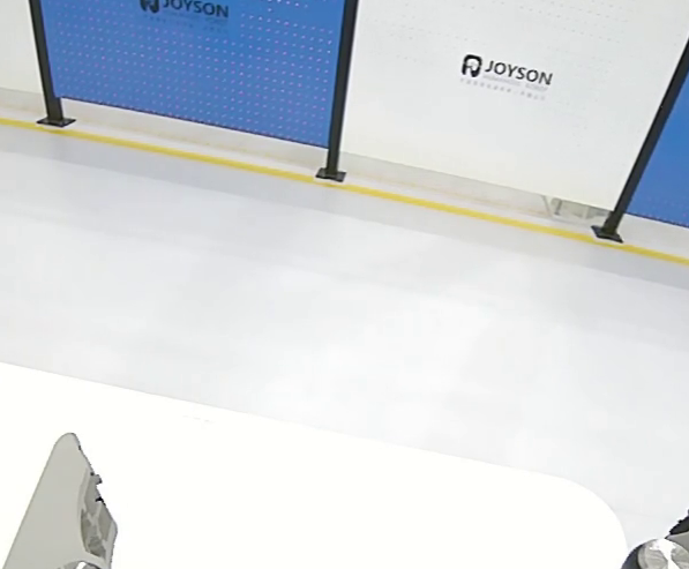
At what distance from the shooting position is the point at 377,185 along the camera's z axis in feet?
8.78

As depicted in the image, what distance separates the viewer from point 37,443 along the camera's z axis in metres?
0.43

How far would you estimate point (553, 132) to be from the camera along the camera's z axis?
254.9 centimetres

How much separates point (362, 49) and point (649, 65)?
1195 mm

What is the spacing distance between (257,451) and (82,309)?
1.45 metres

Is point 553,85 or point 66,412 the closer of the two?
point 66,412

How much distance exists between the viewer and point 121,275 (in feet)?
6.09

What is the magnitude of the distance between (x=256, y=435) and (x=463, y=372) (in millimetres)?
1265

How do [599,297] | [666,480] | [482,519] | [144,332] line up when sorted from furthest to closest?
[599,297], [144,332], [666,480], [482,519]

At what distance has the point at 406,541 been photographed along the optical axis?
0.38 metres

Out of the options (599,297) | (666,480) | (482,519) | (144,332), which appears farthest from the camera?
(599,297)

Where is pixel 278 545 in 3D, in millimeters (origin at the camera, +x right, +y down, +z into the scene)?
(-53, 181, 368)

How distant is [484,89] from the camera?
8.227 ft

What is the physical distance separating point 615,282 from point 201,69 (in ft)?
6.51

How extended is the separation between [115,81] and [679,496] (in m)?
2.79

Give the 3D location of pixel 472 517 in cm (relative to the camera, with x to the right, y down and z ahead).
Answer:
(9.1, 17.9, 40.2)

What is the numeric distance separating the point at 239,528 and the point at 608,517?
29.2cm

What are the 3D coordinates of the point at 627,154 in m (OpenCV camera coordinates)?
(1.236, -0.593, 2.543)

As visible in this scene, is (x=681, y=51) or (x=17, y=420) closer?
(x=17, y=420)

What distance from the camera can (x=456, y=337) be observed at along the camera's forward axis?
1.79 m

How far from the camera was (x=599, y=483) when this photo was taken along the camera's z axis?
133.9 centimetres

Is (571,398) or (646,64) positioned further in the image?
(646,64)

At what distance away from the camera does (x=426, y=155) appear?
104.83 inches
